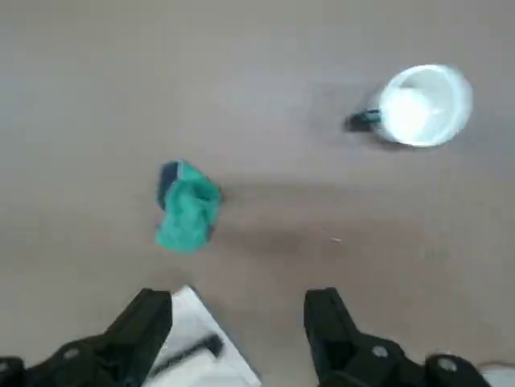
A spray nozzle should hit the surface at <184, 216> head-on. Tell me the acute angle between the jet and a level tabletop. 74 deg
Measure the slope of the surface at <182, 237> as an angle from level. 10 deg
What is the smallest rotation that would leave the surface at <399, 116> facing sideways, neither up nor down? 89 deg
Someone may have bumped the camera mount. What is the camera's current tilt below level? 79 deg
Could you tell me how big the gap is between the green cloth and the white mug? 8.8 inches
